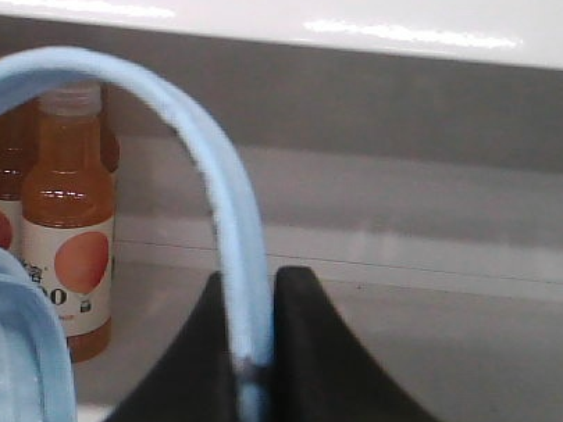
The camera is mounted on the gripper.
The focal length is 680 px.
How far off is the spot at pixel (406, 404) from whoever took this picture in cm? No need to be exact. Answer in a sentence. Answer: From the viewpoint of this photo, the spot at pixel (406, 404) is 8 cm away.
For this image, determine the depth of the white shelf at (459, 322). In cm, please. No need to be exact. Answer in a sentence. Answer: Seen from the camera, the white shelf at (459, 322) lies at a depth of 62 cm.
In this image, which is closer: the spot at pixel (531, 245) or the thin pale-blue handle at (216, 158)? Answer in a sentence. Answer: Between the spot at pixel (531, 245) and the thin pale-blue handle at (216, 158), the one closer to the camera is the thin pale-blue handle at (216, 158).
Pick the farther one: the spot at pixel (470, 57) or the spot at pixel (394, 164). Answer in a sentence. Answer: Checking the spot at pixel (470, 57) against the spot at pixel (394, 164), the farther from the camera turns out to be the spot at pixel (394, 164).
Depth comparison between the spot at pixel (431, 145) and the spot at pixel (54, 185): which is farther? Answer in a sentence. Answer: From the camera's viewpoint, the farther of the spot at pixel (431, 145) and the spot at pixel (54, 185) is the spot at pixel (431, 145).
